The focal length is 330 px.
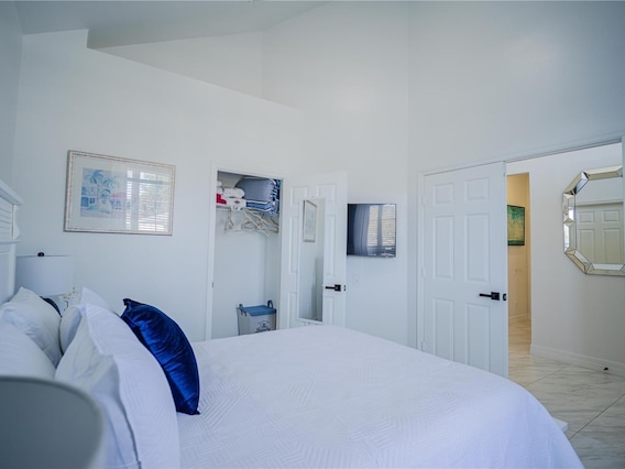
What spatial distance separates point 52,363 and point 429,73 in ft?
12.7

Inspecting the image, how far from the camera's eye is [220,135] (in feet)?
11.6

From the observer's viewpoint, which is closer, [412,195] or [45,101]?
[45,101]

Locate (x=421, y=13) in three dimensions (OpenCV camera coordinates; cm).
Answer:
(121, -243, 361)

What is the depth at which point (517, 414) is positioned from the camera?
136 cm

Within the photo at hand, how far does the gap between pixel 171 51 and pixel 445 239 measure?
12.9 ft

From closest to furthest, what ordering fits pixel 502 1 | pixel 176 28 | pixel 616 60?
pixel 616 60, pixel 502 1, pixel 176 28

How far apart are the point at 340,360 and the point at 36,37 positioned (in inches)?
132

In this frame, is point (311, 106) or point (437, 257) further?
point (311, 106)

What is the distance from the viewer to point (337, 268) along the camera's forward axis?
3458mm

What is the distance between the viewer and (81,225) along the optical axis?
109 inches

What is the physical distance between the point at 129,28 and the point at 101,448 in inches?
158

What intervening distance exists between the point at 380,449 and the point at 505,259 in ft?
8.03

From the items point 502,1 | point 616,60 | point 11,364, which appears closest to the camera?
point 11,364

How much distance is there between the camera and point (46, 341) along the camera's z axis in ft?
4.30

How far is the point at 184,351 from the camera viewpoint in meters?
1.29

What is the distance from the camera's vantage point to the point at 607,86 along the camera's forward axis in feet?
7.64

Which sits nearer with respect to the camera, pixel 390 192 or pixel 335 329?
pixel 335 329

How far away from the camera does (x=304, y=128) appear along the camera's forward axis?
4.18m

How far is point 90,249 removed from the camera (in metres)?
2.81

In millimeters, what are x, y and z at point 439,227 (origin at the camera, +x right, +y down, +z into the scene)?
(1312, -73, 3371)

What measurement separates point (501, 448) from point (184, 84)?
371cm

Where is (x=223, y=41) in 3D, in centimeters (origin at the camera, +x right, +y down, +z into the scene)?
(-120, -262, 447)
